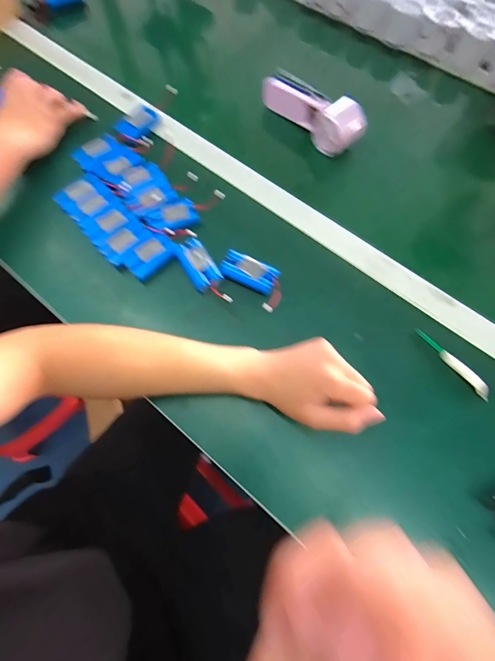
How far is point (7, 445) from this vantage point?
0.876 m

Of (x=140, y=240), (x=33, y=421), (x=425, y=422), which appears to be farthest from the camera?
(x=33, y=421)

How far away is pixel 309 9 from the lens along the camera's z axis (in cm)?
59.7

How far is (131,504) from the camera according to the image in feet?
1.459

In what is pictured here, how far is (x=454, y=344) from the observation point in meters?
0.378

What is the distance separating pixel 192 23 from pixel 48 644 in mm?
1434

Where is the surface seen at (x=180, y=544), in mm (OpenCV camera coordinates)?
(-94, 300, 430)

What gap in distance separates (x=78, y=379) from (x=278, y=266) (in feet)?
0.880

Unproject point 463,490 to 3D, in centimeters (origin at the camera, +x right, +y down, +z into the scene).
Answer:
(22.1, 16.3, 31.3)

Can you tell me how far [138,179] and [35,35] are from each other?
45.3 centimetres

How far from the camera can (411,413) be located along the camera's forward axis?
370 mm

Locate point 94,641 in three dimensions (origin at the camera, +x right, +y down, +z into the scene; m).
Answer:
(-0.113, 0.229, 0.226)

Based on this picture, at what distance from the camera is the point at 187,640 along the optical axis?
350 millimetres

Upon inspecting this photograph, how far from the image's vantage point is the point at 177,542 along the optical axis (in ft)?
1.421

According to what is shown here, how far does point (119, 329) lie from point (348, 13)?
695 mm

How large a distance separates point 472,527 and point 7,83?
0.837 meters

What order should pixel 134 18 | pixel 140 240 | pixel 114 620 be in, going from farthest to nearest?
pixel 134 18
pixel 140 240
pixel 114 620

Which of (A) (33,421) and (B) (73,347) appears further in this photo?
(A) (33,421)

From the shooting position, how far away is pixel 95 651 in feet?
0.730

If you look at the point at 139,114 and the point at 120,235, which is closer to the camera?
the point at 120,235

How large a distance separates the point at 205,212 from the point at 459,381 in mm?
383

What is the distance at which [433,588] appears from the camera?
0.096 m
